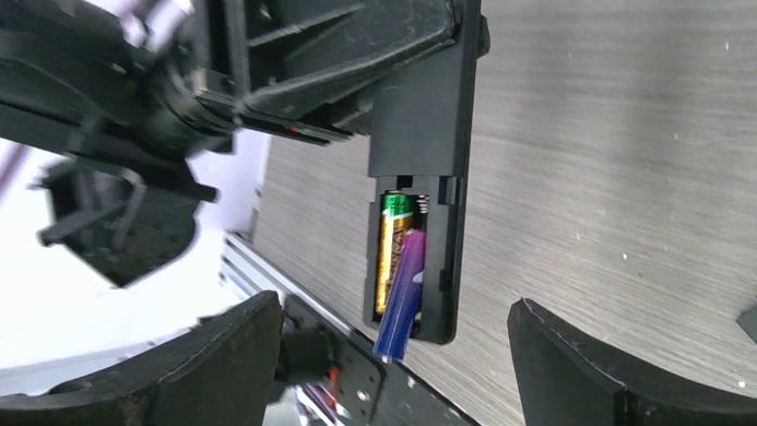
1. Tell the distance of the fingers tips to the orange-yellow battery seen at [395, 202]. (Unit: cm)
Approx. 3.7 cm
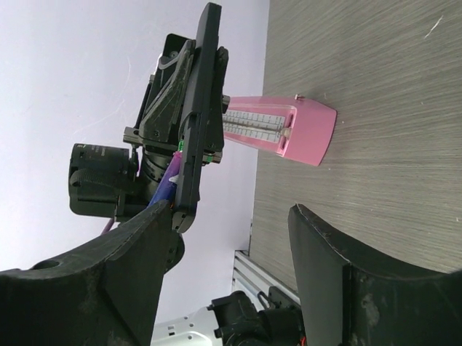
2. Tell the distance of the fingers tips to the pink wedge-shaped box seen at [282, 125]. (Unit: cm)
Approx. 34.9 cm
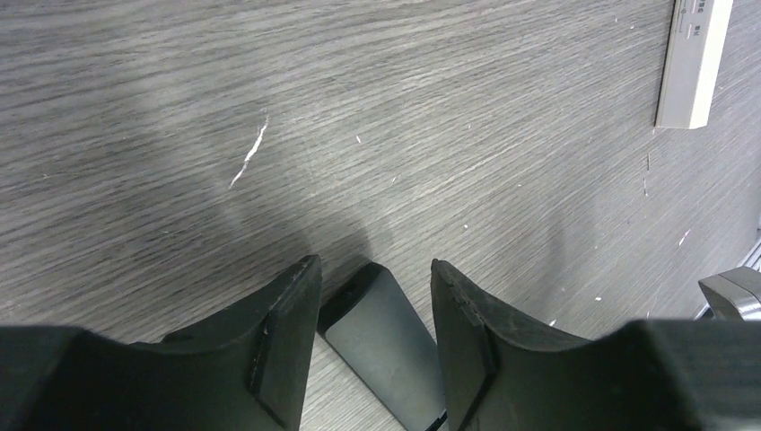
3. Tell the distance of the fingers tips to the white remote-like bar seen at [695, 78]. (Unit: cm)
Approx. 28.0 cm
